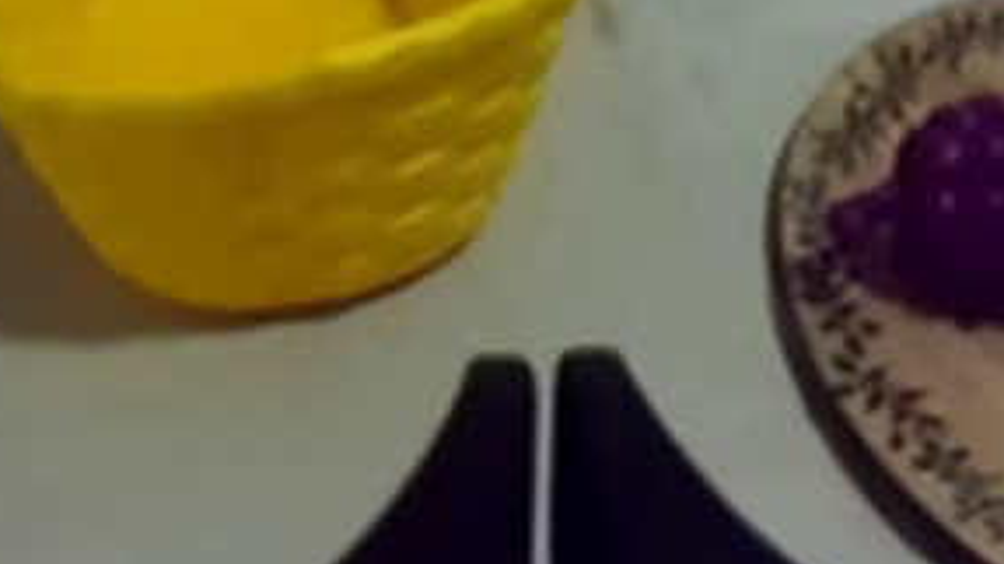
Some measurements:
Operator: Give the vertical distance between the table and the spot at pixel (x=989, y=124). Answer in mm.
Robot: 65 millimetres
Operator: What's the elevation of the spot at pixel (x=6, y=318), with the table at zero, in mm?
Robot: 0 millimetres
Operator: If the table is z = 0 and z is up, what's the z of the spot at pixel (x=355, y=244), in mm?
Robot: 37 millimetres
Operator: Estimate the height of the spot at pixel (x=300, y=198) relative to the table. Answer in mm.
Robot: 66 millimetres
